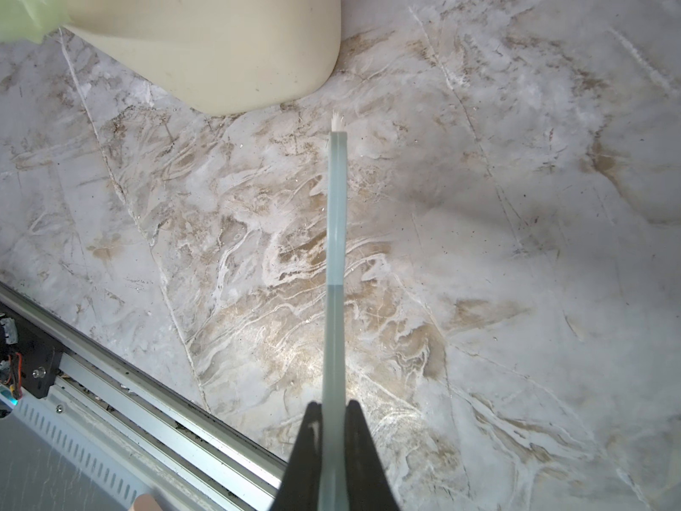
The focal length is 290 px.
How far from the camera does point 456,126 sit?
0.253 meters

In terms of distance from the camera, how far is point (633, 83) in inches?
8.75

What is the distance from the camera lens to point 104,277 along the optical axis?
1.147ft

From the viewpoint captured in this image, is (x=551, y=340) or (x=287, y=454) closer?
(x=551, y=340)

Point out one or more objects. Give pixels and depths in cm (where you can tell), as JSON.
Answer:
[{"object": "bench", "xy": [550, 265], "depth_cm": 23.1}, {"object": "brush", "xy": [336, 222]}]

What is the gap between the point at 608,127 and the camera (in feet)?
0.738

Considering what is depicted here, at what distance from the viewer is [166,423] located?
1.051ft

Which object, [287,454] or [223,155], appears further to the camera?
[223,155]

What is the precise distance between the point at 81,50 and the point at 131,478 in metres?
0.512

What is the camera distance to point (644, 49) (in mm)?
221

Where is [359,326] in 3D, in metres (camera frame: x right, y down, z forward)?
(0.017, 0.062, 0.267)

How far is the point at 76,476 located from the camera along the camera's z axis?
1.131 feet

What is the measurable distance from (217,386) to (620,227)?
0.382 meters

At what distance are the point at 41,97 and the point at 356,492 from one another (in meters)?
0.595

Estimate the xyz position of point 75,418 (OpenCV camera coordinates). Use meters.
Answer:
(-0.330, 0.190, 0.349)

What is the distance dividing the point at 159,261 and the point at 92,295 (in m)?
0.112

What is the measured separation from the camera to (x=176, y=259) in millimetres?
322

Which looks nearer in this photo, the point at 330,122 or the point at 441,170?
the point at 441,170
